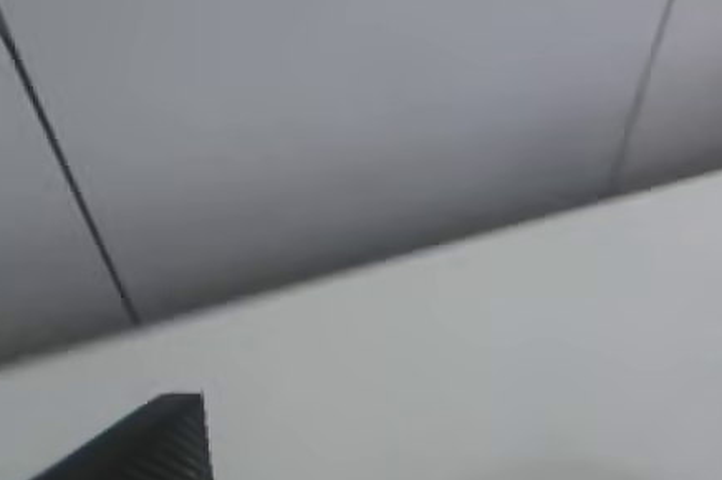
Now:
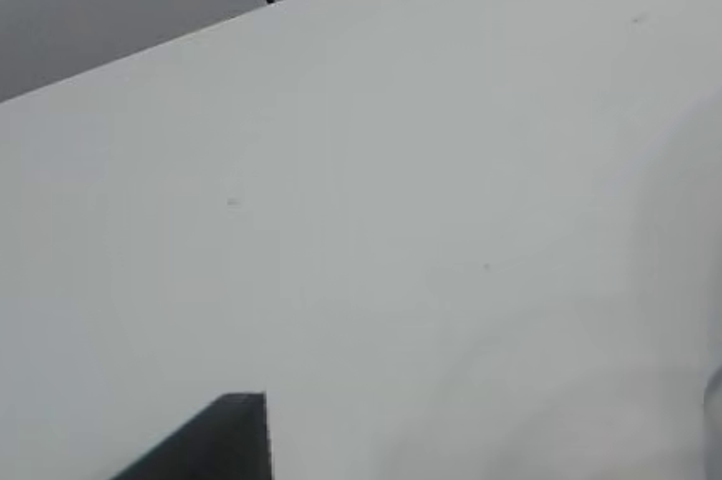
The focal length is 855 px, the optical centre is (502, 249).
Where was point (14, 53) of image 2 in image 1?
out of view
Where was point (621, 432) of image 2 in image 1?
out of view
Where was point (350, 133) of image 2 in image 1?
hidden
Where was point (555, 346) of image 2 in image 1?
out of view
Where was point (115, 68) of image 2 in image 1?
out of view
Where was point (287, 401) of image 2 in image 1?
out of view
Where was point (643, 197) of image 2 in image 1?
out of view
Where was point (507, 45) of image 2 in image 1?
[263, 416]
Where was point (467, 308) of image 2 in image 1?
out of view
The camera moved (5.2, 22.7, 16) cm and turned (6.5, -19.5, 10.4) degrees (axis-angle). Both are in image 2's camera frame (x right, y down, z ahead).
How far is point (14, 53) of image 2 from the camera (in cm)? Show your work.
In image 1: out of view, so can't triangulate
Estimated depth ≈ 40.1 cm
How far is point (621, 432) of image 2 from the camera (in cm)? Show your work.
In image 1: out of view, so can't triangulate
Estimated depth ≈ 20.6 cm
